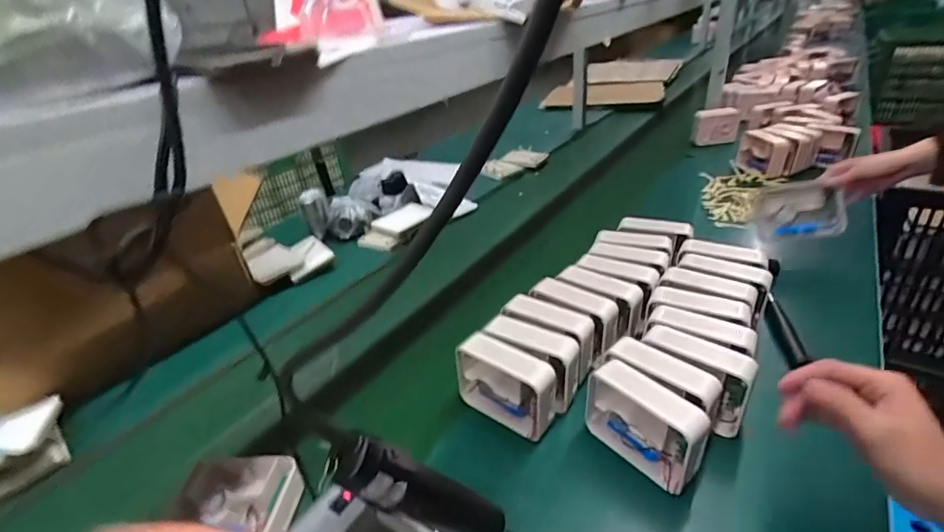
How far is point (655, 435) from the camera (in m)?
0.503
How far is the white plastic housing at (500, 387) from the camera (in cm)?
59.1
